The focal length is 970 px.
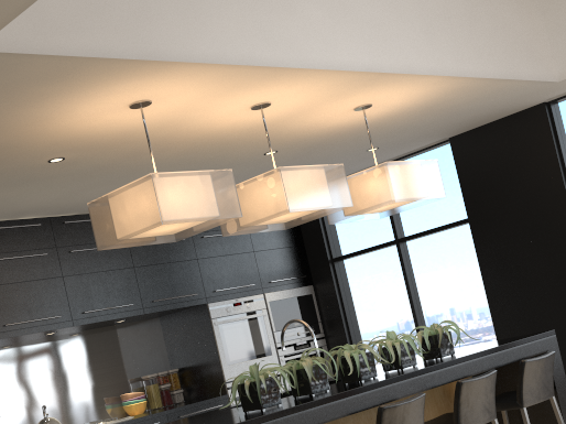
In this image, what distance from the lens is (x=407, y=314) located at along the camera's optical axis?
8919 millimetres

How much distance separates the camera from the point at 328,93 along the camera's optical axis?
230 inches

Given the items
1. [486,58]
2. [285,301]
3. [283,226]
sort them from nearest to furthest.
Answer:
[283,226]
[486,58]
[285,301]

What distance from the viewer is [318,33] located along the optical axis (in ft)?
17.6

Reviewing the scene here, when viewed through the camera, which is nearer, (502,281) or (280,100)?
(280,100)

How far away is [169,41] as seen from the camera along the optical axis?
454 centimetres

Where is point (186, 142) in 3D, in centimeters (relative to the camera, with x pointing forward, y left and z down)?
(620, 61, -44)

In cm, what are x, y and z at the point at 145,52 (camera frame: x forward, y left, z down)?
(442, 62, -71)

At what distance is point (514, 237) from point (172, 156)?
10.1 feet

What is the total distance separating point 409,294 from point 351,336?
0.81m

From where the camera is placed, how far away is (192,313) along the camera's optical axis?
8610mm

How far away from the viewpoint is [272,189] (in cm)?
535

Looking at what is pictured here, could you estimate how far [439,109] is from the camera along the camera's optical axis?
7146 millimetres

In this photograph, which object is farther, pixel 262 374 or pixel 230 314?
pixel 230 314

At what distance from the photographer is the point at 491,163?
322 inches

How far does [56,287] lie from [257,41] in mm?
3227

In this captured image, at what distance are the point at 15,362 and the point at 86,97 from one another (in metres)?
3.69

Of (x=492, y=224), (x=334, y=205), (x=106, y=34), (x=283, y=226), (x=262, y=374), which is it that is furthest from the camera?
(x=492, y=224)

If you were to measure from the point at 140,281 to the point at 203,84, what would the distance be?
331cm

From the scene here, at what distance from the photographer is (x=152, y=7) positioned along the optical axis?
14.8 feet

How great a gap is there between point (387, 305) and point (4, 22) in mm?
6043

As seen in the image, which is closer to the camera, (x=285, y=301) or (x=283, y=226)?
(x=283, y=226)

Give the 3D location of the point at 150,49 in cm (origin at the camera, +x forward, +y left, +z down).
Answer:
(444, 60, -73)
